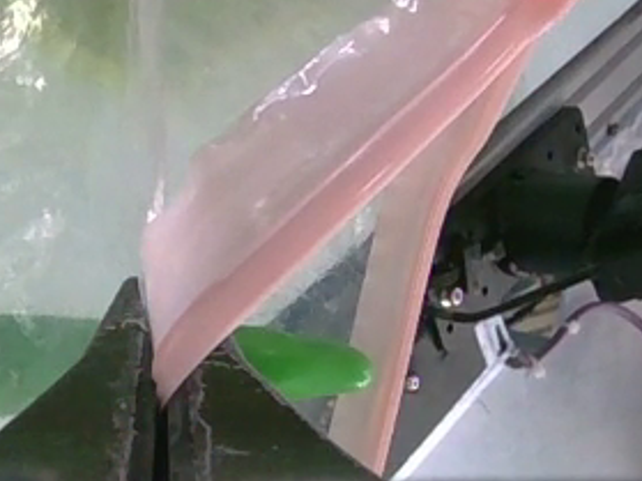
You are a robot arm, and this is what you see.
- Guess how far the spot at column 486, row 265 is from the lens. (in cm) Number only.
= 62.0
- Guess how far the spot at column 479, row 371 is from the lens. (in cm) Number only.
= 64.0
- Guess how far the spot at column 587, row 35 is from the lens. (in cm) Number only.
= 71.6
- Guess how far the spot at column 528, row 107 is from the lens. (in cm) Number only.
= 66.0
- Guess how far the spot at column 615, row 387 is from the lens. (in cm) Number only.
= 78.1
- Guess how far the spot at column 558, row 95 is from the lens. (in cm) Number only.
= 68.2
